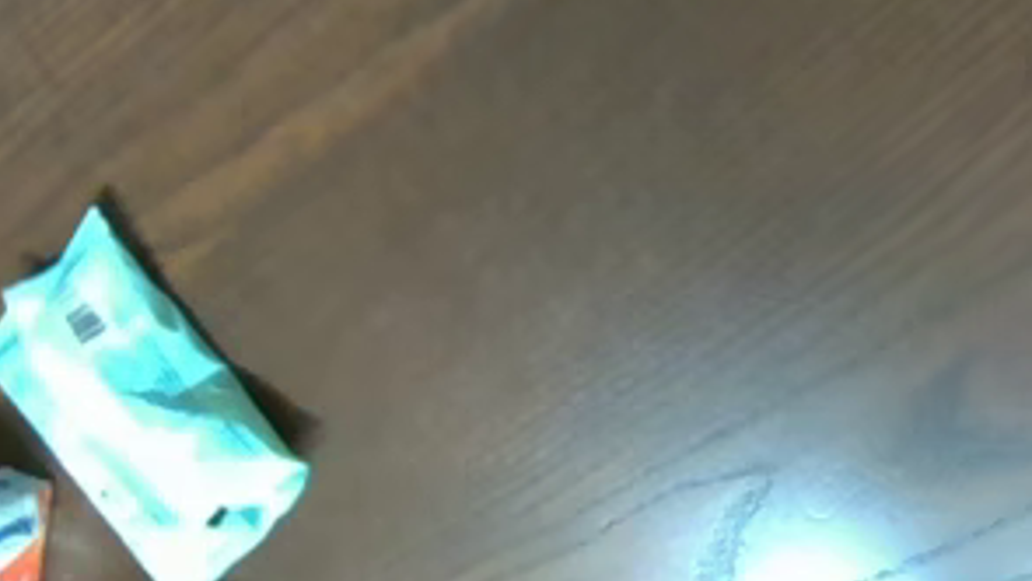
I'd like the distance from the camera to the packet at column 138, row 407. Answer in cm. The depth is 41.0 centimeters.
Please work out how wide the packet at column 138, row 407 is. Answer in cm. Close to 7.0 centimeters.
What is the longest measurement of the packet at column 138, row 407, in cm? About 12.8 centimeters.
